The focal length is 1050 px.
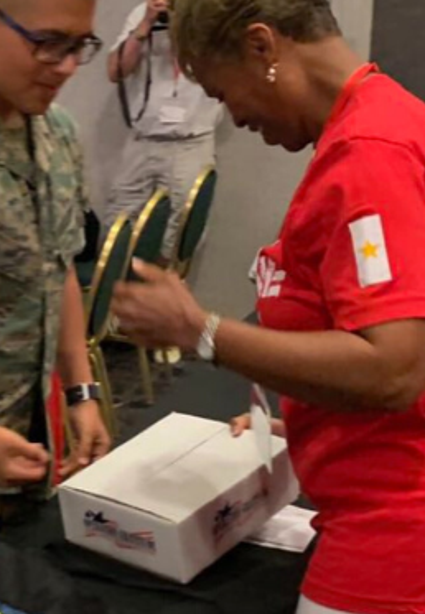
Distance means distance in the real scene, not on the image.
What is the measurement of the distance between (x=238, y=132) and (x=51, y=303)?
2704 mm

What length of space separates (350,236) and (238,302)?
309 cm

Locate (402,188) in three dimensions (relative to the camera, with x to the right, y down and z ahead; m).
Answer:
(0.19, -0.12, 1.06)

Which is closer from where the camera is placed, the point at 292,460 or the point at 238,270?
the point at 292,460

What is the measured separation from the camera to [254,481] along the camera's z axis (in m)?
1.45

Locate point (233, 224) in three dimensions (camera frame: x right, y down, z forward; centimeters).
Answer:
(8, -31, 403)

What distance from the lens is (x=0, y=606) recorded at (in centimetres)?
121

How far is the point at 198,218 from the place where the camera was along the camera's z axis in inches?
150

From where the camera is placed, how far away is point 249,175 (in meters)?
4.00

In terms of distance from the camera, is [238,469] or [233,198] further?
[233,198]

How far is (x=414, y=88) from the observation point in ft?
16.2

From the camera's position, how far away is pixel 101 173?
4351 millimetres

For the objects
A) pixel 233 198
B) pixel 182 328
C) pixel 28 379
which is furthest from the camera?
pixel 233 198

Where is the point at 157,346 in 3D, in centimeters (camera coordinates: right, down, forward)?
(-6, 5, 121)

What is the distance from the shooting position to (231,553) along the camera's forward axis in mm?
1425

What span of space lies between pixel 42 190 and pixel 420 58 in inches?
151

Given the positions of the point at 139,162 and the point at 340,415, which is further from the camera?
the point at 139,162

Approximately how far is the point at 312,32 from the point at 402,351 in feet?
1.25

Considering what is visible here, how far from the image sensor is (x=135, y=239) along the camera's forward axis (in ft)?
11.1

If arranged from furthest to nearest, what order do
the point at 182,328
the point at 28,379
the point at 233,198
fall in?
1. the point at 233,198
2. the point at 28,379
3. the point at 182,328

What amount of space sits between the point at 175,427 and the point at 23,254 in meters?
0.41

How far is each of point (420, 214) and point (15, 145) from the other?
56 cm

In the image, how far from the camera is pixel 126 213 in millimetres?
4249
